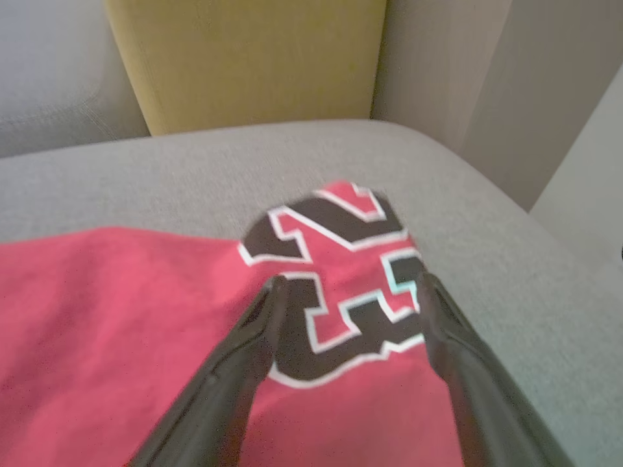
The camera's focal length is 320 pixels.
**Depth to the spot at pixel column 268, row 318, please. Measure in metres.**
about 0.089 m

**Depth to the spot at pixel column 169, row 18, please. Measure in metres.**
about 0.331 m

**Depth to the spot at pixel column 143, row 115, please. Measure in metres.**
about 0.463 m

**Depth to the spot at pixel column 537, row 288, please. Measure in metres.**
about 0.170 m

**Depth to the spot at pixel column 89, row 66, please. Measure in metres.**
about 0.455 m

